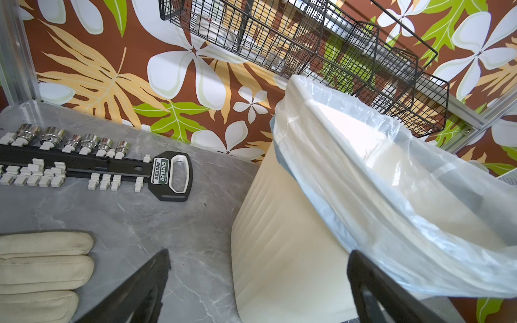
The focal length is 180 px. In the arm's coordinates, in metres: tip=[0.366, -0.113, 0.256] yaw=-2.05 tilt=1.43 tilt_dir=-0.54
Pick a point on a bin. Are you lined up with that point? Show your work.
Bin: pixel (279, 223)
Where the gripper would land if lowered straight down: below the image
Error right in the image ≈ 0.053 m
Error up in the image ≈ 0.075 m
Image right, in the arm's axes = (cos(yaw), sin(yaw)) = (cos(-2.05), sin(-2.05)) = (-0.461, -0.887)
Image up, in the arm's axes = (-sin(yaw), cos(yaw)) = (0.887, -0.461)
Move = error right * image right + error up * image up = 0.053 * (-0.461, -0.887) + 0.075 * (0.887, -0.461) = (0.042, -0.082) m
Goal = tip + move = (0.366, -0.113) + (0.042, -0.082) = (0.408, -0.195) m
Length of the move = sqrt(0.042^2 + (-0.082)^2) = 0.092 m
Lined up (within 0.02 m)? 0.092 >= 0.02, so no
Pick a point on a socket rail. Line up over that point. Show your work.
Socket rail: pixel (83, 165)
Where the gripper would land if lowered straight down: below the image
Error right in the image ≈ -0.238 m
Error up in the image ≈ 0.217 m
Image right, in the arm's axes = (cos(yaw), sin(yaw)) = (cos(-2.05), sin(-2.05)) = (-0.461, -0.887)
Image up, in the arm's axes = (-sin(yaw), cos(yaw)) = (0.887, -0.461)
Move = error right * image right + error up * image up = -0.238 * (-0.461, -0.887) + 0.217 * (0.887, -0.461) = (0.302, 0.111) m
Goal = tip + move = (0.366, -0.113) + (0.302, 0.111) = (0.668, -0.002) m
Length of the move = sqrt(0.302^2 + 0.111^2) = 0.322 m
Already lined up (within 0.02 m)? 0.322 >= 0.02, so no
